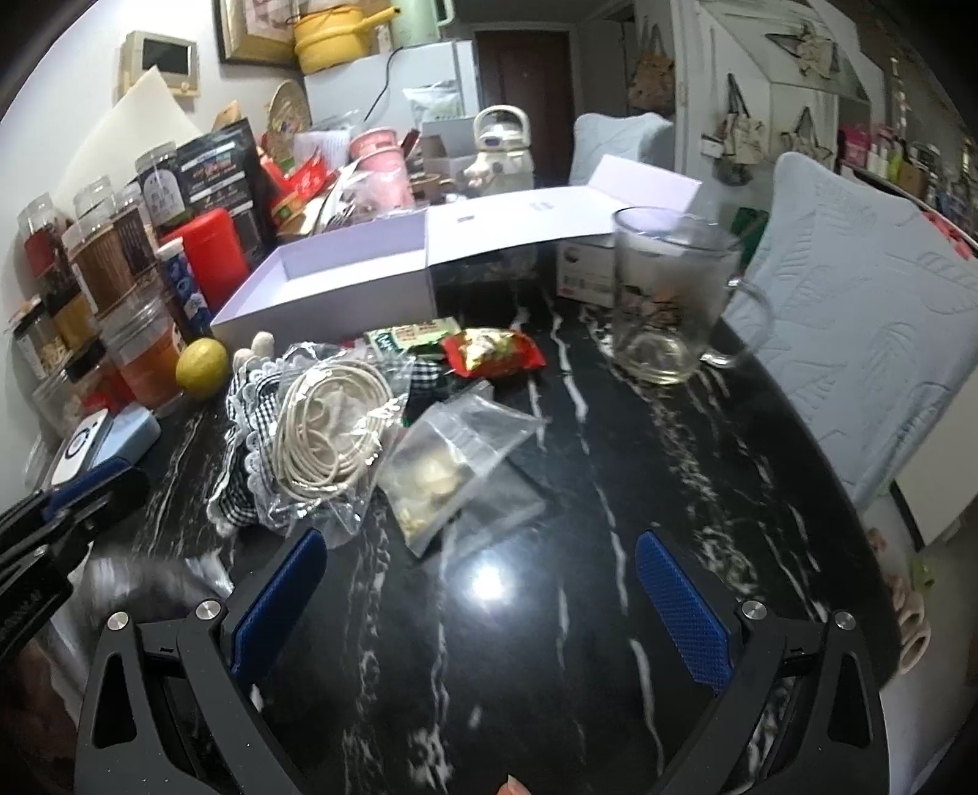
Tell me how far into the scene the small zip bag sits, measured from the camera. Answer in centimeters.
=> About 18.5cm.
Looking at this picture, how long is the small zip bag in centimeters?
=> About 7.7cm.
